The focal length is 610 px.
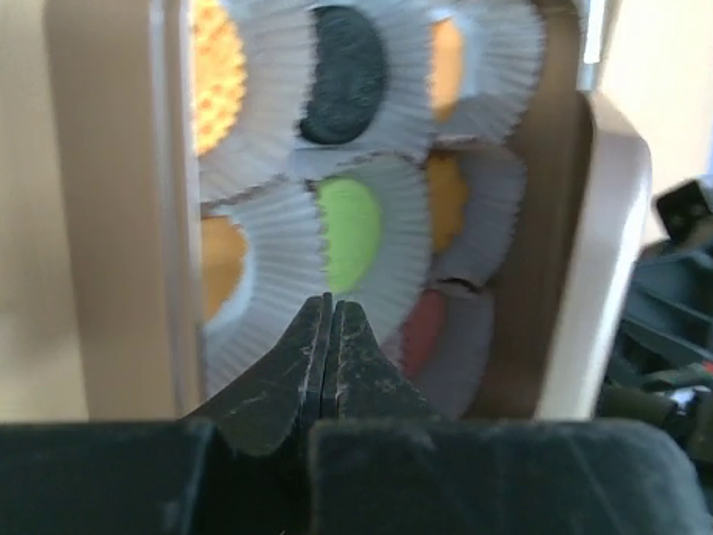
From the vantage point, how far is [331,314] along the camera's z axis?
0.131 m

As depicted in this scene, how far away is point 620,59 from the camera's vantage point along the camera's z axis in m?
0.404

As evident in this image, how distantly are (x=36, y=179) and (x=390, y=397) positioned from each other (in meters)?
0.116

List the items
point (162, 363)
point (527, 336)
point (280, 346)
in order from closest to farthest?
point (280, 346)
point (162, 363)
point (527, 336)

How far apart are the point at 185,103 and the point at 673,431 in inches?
18.15

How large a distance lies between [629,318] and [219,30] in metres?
0.259

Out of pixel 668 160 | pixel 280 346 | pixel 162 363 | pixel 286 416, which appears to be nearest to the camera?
pixel 286 416

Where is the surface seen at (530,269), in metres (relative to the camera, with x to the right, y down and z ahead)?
(0.070, 0.001, 0.245)

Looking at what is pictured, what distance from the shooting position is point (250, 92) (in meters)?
0.158

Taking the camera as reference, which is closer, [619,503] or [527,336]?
[619,503]

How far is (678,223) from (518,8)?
259 mm

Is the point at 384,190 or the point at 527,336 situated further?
the point at 527,336

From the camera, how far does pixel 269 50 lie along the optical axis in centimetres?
15.7

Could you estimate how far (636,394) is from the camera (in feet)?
1.580

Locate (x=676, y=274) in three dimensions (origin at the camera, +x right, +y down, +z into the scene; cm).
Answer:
(17.6, 0.4, 33.2)

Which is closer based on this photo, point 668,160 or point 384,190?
point 384,190

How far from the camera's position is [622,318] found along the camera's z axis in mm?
317

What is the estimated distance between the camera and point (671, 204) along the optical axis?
412 mm

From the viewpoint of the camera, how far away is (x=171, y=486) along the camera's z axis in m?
0.034

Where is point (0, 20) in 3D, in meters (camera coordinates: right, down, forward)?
(-0.083, -0.057, 0.139)

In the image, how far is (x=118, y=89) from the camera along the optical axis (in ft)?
0.405

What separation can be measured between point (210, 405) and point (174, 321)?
4.8 centimetres

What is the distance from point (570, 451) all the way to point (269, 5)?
0.483 feet
